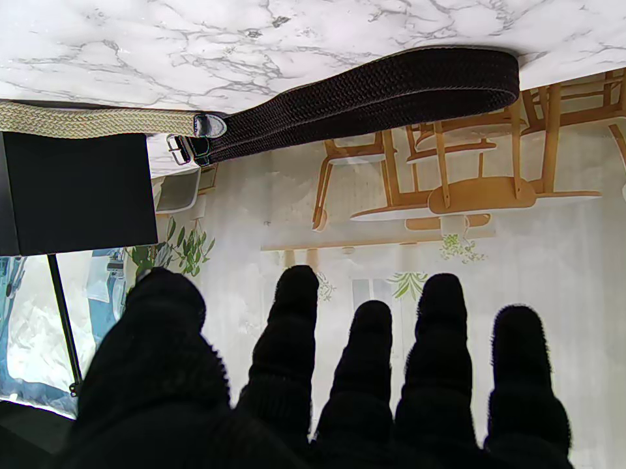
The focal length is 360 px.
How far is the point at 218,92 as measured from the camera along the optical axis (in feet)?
1.201

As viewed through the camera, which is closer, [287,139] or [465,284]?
[287,139]

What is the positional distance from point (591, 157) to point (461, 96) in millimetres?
367

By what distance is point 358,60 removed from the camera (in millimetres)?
308

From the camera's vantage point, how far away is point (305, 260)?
30.08 inches

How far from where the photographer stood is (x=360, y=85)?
318 mm

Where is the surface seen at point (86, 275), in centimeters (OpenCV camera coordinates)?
(-78.9, 14.7, 131.4)

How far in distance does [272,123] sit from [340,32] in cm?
15.1

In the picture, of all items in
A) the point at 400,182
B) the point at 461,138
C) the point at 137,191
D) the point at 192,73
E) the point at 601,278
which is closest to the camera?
the point at 192,73

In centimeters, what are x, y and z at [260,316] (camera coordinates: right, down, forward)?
(-11.6, 18.6, 81.3)

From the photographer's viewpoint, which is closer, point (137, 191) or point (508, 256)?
point (137, 191)

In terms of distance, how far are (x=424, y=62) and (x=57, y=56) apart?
0.911ft

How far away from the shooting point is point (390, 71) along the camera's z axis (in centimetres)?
30.0

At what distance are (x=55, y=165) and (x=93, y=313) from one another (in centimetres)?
104.0

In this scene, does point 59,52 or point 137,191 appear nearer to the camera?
point 59,52

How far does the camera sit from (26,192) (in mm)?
402

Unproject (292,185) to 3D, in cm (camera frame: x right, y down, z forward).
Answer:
(-4.3, -10.6, 80.2)

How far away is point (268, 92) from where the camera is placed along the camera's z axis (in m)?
0.371

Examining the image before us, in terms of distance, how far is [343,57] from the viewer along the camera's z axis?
0.990 ft

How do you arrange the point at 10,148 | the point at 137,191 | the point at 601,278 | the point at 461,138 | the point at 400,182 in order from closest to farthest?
the point at 10,148, the point at 137,191, the point at 601,278, the point at 461,138, the point at 400,182

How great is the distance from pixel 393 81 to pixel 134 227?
36.7 centimetres

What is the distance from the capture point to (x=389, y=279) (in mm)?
669

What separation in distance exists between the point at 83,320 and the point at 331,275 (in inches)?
40.88
